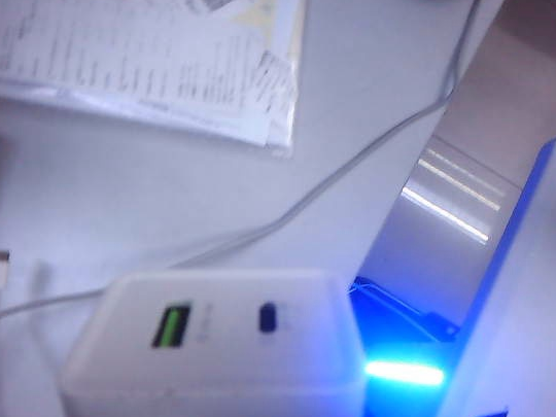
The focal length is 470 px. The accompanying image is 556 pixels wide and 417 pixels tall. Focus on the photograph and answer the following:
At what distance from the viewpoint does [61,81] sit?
35.2cm

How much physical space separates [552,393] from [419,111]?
25.2cm

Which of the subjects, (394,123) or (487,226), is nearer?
(394,123)

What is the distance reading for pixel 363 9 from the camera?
419 millimetres

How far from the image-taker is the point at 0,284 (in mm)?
326

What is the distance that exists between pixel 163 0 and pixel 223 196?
16.4 centimetres

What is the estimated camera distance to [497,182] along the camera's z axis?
4.216 ft

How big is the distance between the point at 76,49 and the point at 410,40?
28.3cm

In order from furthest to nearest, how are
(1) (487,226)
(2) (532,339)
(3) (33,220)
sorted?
(1) (487,226) → (2) (532,339) → (3) (33,220)

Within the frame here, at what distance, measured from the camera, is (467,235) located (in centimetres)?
122.6

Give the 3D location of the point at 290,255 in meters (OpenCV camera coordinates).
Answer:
(0.010, 0.037, 0.369)

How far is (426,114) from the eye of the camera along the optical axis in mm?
413

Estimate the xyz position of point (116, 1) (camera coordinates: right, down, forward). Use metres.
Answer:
(-0.126, -0.162, 0.366)

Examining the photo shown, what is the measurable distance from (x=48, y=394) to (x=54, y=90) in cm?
21.7

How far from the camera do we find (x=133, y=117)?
0.36 meters

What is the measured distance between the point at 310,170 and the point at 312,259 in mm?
74

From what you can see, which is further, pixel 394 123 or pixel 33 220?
pixel 394 123

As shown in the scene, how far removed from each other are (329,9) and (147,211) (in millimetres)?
237

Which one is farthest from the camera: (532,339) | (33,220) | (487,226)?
(487,226)

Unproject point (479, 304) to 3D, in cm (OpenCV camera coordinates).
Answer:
(16.3, 7.7, 38.0)

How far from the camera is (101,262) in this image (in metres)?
0.34

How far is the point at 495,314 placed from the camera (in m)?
0.37

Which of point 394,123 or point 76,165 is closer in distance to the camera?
point 76,165
